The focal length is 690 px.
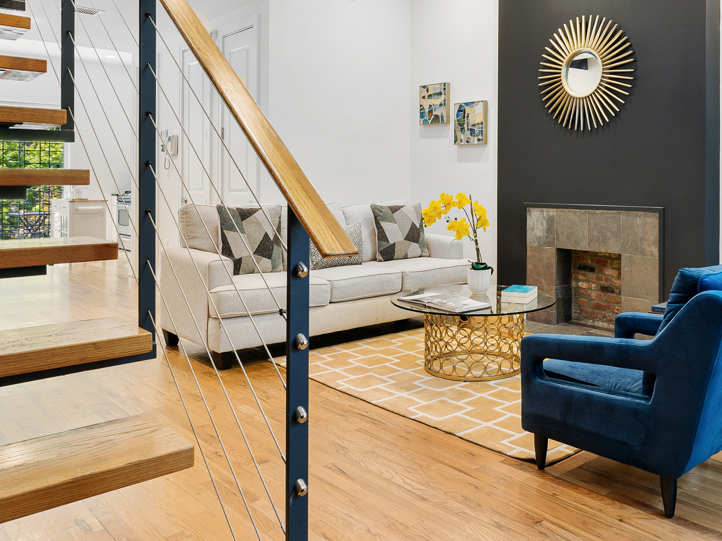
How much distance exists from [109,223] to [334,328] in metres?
6.43

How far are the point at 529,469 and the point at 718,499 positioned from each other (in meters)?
0.69

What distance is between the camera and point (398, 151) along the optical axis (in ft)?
20.9

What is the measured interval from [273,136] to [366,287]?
3.57 meters

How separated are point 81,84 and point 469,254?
282 inches

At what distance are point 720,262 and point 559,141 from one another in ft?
4.75

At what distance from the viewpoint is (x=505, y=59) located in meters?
5.26

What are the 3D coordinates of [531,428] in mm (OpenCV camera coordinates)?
(652, 586, 2607)

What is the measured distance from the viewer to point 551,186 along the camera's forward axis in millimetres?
4998

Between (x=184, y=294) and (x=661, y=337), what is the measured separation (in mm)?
2663

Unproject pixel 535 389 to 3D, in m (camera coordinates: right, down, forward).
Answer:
(0.66, 0.44, 2.57)

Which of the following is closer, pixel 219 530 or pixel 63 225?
pixel 219 530

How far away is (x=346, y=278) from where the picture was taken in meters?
4.73

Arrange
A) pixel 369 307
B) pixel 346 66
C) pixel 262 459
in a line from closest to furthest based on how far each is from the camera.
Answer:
1. pixel 262 459
2. pixel 369 307
3. pixel 346 66

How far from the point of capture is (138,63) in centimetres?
168

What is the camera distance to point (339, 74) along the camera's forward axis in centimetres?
594

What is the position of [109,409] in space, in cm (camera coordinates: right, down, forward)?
(-114, 62, 365)

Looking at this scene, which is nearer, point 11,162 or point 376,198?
point 376,198

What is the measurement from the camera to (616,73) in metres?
4.38

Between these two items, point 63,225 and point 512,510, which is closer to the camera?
point 512,510

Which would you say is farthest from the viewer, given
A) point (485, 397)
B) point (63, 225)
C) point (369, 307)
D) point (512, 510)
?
point (63, 225)

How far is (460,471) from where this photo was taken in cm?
271

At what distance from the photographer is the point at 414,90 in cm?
630
